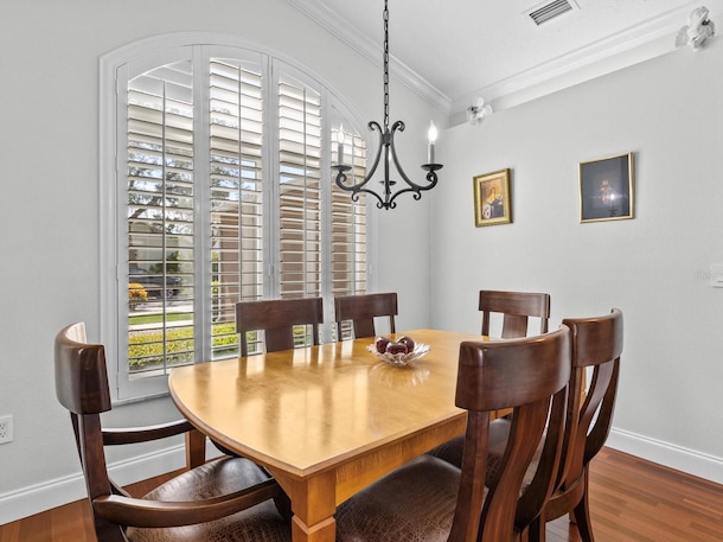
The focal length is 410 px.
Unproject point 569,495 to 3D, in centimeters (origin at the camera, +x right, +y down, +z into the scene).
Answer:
(70, 76, 139)

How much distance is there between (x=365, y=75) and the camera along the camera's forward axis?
341cm

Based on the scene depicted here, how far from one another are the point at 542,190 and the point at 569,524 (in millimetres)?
2216

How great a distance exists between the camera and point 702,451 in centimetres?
238

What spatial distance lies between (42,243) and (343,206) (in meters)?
1.92

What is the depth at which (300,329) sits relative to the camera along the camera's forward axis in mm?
2969

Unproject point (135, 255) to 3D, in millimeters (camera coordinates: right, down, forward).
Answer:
(-1241, -84, 2275)

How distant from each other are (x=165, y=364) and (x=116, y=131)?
1.31 m

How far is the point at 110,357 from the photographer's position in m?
2.21

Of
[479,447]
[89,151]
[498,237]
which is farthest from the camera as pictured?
[498,237]

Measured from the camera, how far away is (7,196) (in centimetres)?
194

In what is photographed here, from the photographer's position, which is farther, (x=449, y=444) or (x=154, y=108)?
(x=154, y=108)

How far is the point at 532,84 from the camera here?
3477mm

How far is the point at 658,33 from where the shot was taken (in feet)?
9.07

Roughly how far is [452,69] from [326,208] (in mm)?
1718

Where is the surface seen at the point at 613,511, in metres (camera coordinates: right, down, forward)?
(1.24, 1.18, 2.01)

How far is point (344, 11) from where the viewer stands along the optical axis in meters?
3.06

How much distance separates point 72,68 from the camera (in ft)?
6.91

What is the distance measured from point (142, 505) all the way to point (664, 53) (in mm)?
3487

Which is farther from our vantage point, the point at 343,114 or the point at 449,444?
the point at 343,114

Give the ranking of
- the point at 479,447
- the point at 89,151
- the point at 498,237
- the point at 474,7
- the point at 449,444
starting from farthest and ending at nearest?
the point at 498,237 → the point at 474,7 → the point at 89,151 → the point at 449,444 → the point at 479,447

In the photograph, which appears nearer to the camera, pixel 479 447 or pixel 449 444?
pixel 479 447

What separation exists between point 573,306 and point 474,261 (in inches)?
35.9
